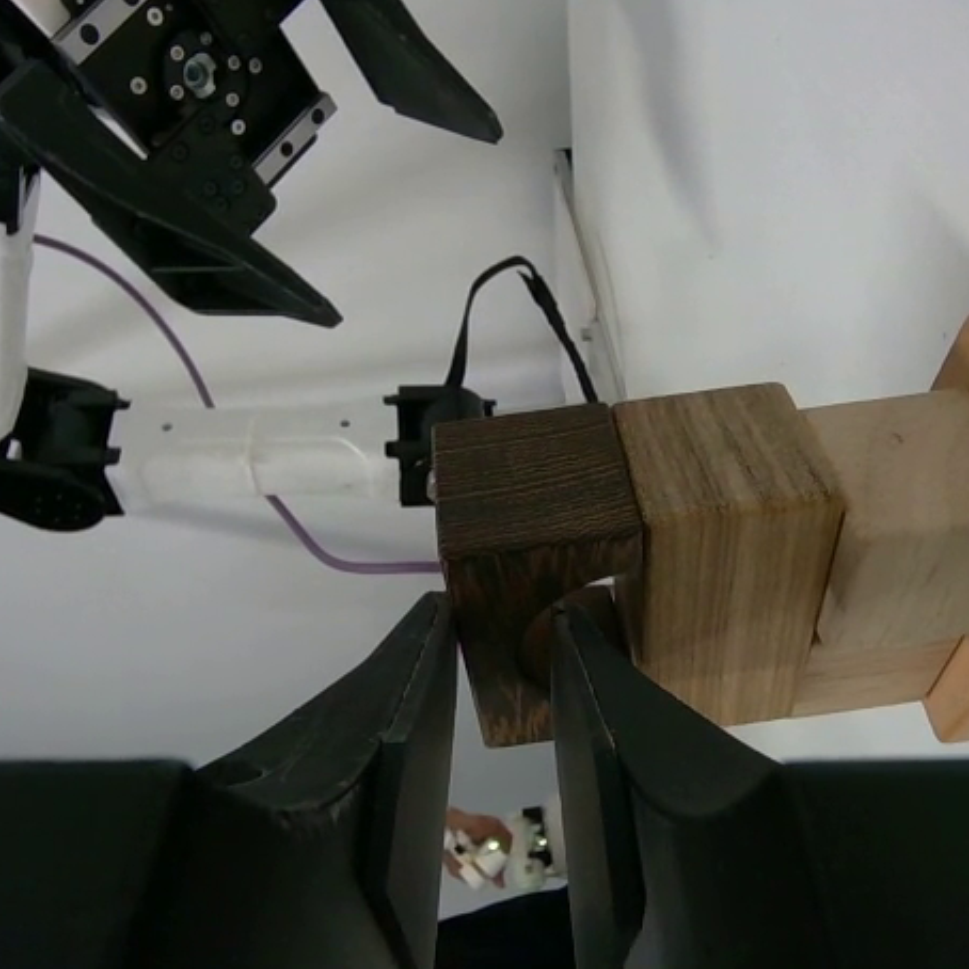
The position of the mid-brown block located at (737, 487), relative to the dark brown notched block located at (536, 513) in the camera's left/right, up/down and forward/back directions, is 29 millimetres to the right, 4 millimetres up and 2 millimetres back.
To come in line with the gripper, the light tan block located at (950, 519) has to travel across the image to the left.
